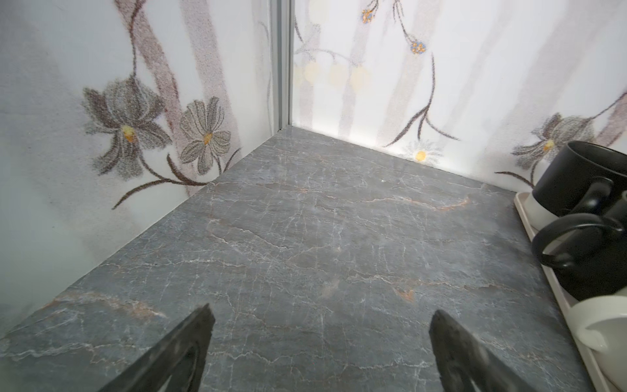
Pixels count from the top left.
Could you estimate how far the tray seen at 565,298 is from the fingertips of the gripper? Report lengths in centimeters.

~27.7 centimeters

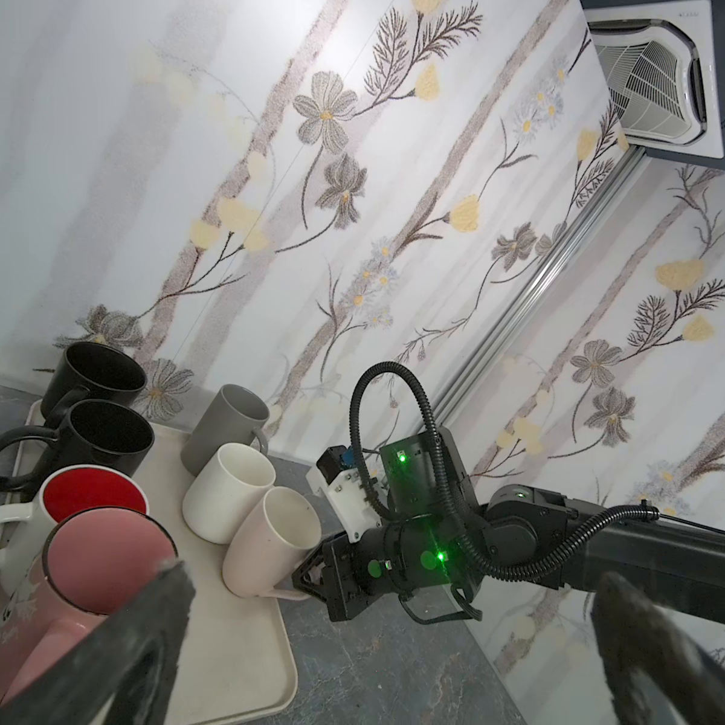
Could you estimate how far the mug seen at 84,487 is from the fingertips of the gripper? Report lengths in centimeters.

~39.9 centimeters

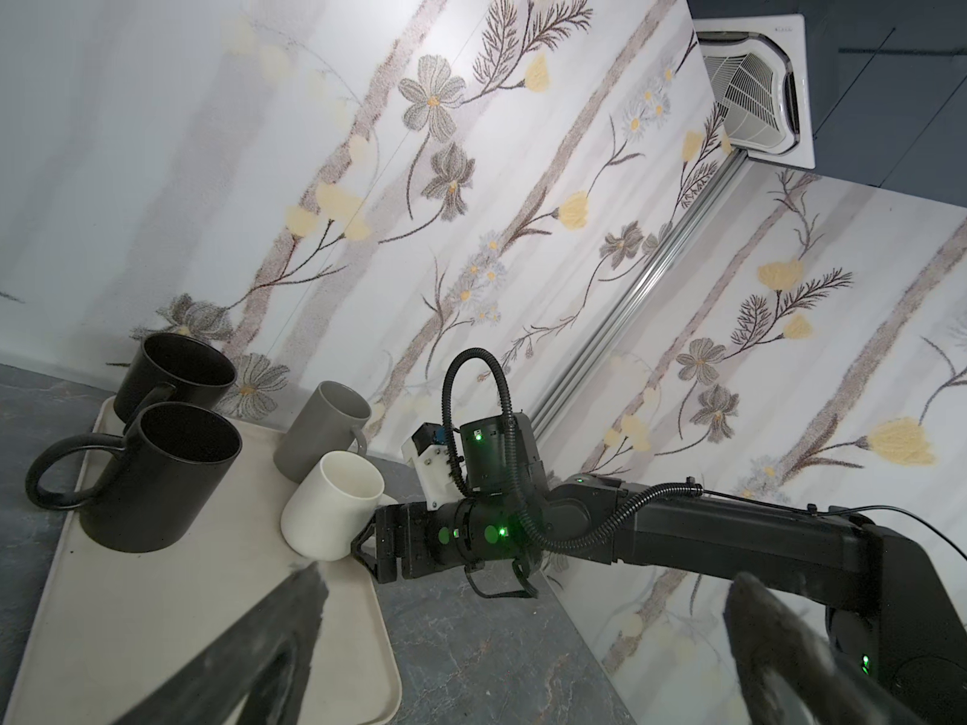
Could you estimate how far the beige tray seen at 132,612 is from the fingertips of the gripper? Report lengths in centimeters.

~39.7 centimeters

